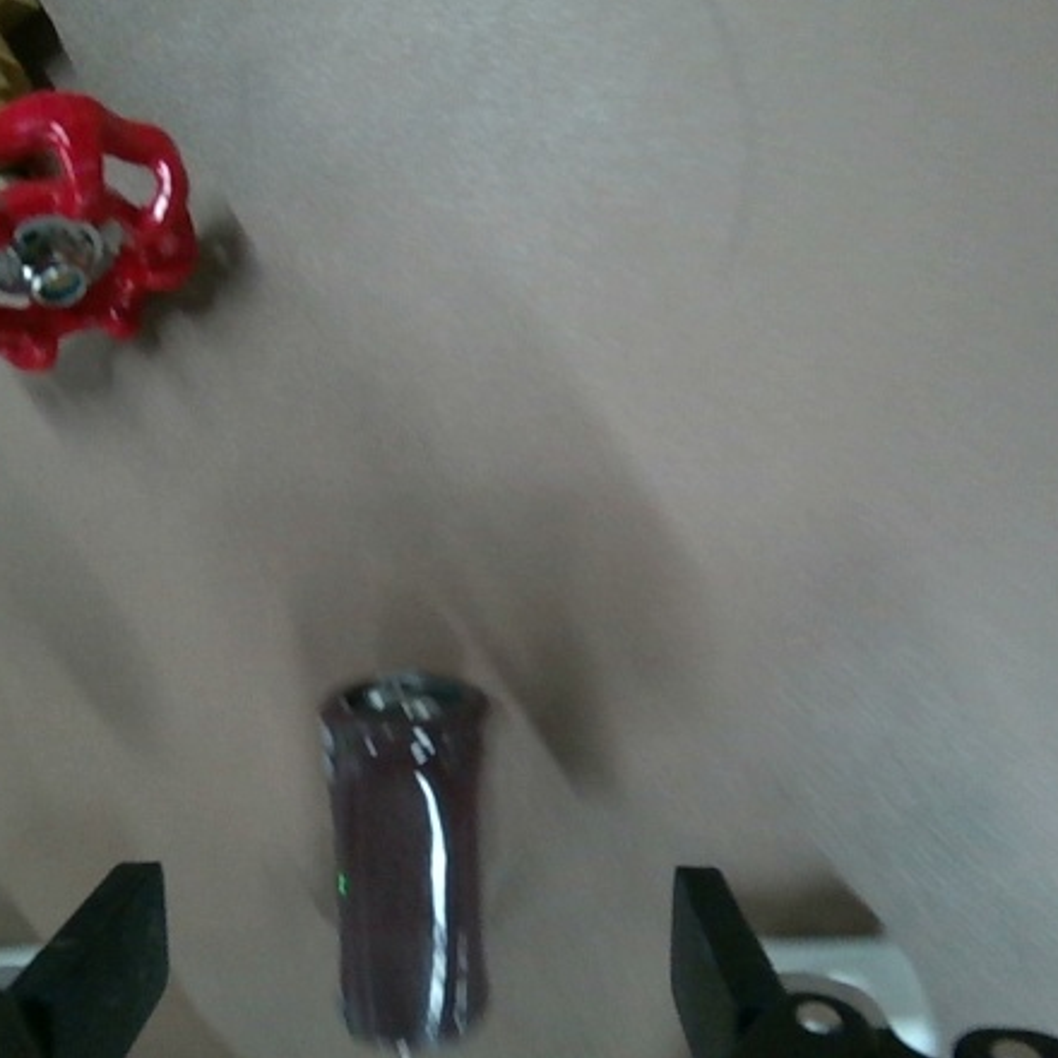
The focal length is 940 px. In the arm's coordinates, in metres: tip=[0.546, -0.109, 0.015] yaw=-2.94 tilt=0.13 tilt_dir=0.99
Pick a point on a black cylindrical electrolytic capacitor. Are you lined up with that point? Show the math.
Black cylindrical electrolytic capacitor: pixel (407, 729)
Going straight down, the gripper lands at: (418, 922)
Error right in the image ≈ -0.001 m
Error up in the image ≈ 0.036 m
Image right, in the arm's axes = (cos(yaw), sin(yaw)) = (cos(-2.94), sin(-2.94)) = (-0.980, -0.200)
Image up, in the arm's axes = (-sin(yaw), cos(yaw)) = (0.200, -0.980)
Move = error right × image right + error up × image up = -0.001 × (-0.980, -0.200) + 0.036 × (0.200, -0.980) = (0.008, -0.035) m
New position = tip + move = (0.546, -0.109) + (0.008, -0.035) = (0.554, -0.144) m
Length of the move = √(0.008² + (-0.035)²) = 0.036 m
Lined up (within 0.02 m)? 0.036 ≥ 0.02, so no
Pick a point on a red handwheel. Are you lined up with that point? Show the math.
Red handwheel: pixel (49, 253)
Going straight down, the gripper lands at: (418, 922)
Error right in the image ≈ -0.051 m
Error up in the image ≈ 0.114 m
Image right, in the arm's axes = (cos(yaw), sin(yaw)) = (cos(-2.94), sin(-2.94)) = (-0.980, -0.200)
Image up, in the arm's axes = (-sin(yaw), cos(yaw)) = (0.200, -0.980)
Move = error right × image right + error up × image up = -0.051 × (-0.980, -0.200) + 0.114 × (0.200, -0.980) = (0.073, -0.102) m
New position = tip + move = (0.546, -0.109) + (0.073, -0.102) = (0.619, -0.211) m
Length of the move = √(0.073² + (-0.102)²) = 0.125 m
Lined up (within 0.02 m)? 0.125 ≥ 0.02, so no
